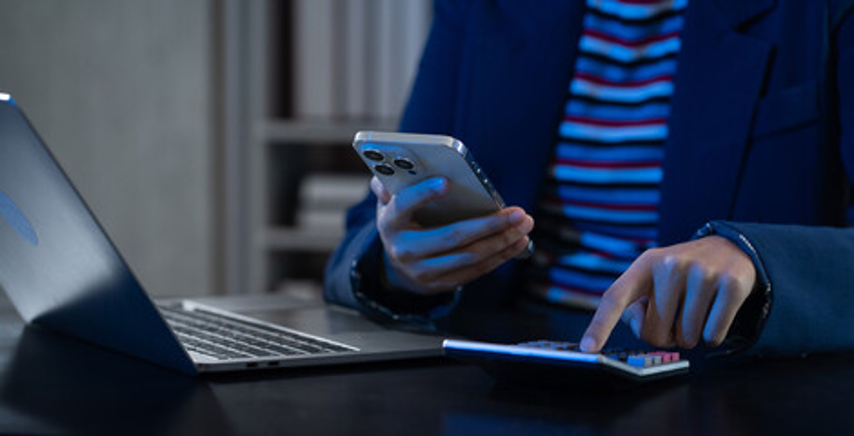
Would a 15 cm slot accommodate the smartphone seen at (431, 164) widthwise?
yes

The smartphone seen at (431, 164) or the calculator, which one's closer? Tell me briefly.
Should be the calculator.

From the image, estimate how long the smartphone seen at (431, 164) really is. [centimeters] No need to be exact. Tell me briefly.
Roughly 15 cm.

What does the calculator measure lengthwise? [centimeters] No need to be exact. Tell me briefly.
around 16 cm

